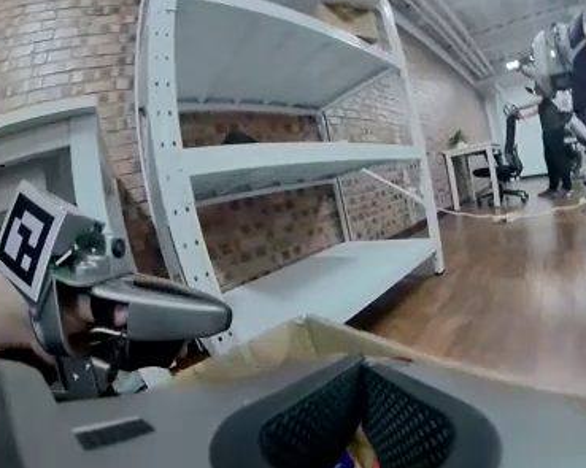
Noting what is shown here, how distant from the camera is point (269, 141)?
4.072ft

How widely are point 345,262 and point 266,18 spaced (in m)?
0.917

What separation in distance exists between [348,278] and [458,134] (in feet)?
9.360

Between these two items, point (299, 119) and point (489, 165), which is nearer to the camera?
point (299, 119)

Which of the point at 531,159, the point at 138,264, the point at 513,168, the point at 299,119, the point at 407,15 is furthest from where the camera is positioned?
the point at 531,159

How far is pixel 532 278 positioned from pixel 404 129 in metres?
1.781

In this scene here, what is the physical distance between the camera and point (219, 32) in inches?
22.82

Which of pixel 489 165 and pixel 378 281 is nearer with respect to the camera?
pixel 378 281

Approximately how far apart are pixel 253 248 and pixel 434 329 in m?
0.856

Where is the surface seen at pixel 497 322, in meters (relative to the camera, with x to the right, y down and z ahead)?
(0.585, 0.272, 0.514)

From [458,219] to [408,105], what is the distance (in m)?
1.547

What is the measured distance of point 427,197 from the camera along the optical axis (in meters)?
0.949

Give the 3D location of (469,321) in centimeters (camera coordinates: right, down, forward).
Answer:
(52.9, 27.9, 58.3)

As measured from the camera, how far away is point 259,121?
1.210 metres

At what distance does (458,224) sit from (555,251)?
1.087 metres

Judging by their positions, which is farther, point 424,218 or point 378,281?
point 424,218

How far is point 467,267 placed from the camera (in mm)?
940

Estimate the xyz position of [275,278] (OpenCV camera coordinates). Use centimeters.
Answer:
(-8.1, 19.8, 108.7)

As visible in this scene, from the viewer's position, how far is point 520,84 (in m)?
3.001

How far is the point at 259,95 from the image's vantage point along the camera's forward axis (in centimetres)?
107.7

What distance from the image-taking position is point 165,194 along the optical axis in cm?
41.6

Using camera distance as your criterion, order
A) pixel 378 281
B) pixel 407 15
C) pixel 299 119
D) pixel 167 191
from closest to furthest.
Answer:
pixel 167 191 < pixel 378 281 < pixel 299 119 < pixel 407 15

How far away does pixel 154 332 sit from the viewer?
14.4 centimetres
